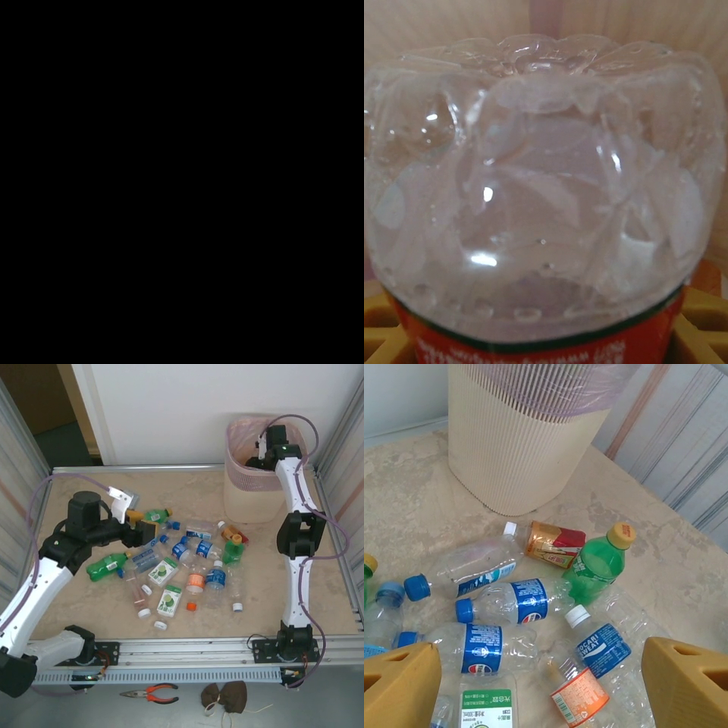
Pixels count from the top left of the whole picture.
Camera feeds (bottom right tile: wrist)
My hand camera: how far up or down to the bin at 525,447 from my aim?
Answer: 1.3 centimeters up.
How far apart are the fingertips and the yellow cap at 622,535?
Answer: 27.6 centimeters.
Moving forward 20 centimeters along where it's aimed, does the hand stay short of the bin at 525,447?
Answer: Yes.
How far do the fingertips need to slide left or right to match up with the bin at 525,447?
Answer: 1.9 centimeters left.
